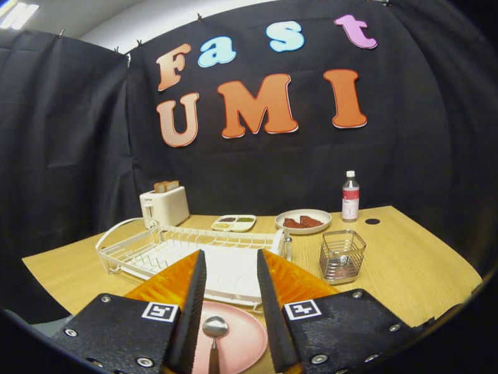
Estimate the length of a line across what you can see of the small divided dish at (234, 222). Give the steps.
True size ≈ 15.1 cm
Opposite edges: (212, 223), (254, 223)
Size in the image = 254 - 212 = 42 px
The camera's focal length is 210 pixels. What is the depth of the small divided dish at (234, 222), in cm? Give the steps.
Depth = focal length × true size / size in the image = 210 × 15.1 / 42 = 75.5 cm
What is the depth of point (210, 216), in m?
0.852
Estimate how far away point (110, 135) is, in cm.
107.2
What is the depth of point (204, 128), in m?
0.976
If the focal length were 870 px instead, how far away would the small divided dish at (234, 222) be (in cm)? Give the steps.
Depth = focal length × true size / size in the image = 870 × 15.1 / 42 = 312.8 cm
